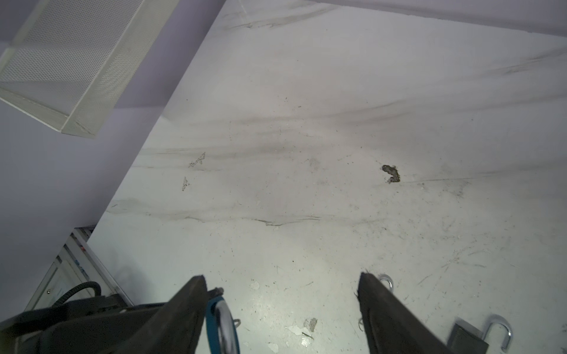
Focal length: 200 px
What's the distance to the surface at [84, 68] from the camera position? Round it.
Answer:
Around 36 cm.
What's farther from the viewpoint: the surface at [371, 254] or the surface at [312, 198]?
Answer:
Looks like the surface at [312, 198].
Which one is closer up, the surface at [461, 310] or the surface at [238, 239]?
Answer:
Should be the surface at [461, 310].
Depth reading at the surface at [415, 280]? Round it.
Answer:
Around 27 cm.
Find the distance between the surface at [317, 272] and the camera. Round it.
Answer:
Roughly 31 cm from the viewpoint.
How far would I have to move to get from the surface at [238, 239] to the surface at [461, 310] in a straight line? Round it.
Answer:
approx 33 cm
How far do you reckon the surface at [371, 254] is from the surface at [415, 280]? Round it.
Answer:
Close to 6 cm.
